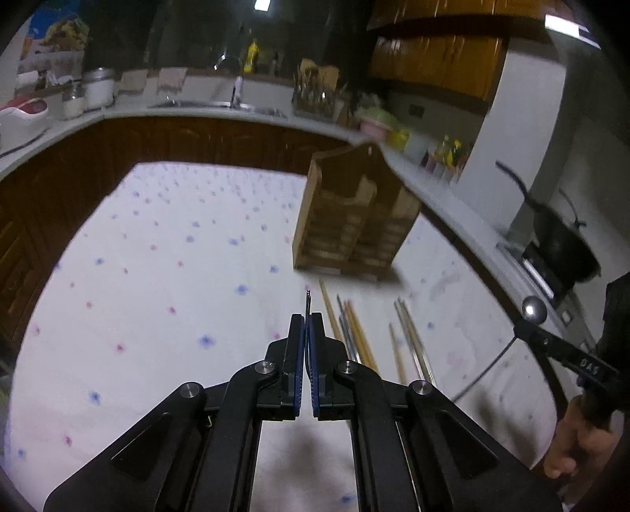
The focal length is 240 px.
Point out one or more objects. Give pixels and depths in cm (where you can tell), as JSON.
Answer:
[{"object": "wooden utensil holder", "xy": [354, 212], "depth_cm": 28.7}, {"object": "white tablecloth", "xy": [177, 256], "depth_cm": 29.2}, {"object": "kitchen counter", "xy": [236, 112], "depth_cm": 108.2}, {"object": "black wok", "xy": [563, 244]}]

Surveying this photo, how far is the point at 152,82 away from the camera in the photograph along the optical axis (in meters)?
1.133

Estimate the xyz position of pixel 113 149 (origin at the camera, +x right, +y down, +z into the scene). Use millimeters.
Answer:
(-1075, -618, 954)

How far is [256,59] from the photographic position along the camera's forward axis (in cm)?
125.8

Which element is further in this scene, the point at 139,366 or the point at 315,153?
the point at 315,153

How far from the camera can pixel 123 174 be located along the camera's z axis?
107.4 cm

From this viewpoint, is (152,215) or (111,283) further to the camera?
(152,215)

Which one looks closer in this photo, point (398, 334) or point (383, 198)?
point (398, 334)

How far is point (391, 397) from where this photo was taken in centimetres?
7.0

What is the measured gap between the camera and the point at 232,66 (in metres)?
1.242

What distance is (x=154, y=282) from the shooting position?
249 millimetres

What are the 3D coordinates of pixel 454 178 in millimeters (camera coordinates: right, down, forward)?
(703, -373, 925)

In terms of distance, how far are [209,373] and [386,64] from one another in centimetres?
193.4

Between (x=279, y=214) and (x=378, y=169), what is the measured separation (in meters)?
0.200

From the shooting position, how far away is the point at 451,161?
3.462 ft

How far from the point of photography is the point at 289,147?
1.239 m

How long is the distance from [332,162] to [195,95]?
1645 mm

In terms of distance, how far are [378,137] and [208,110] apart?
1.127m
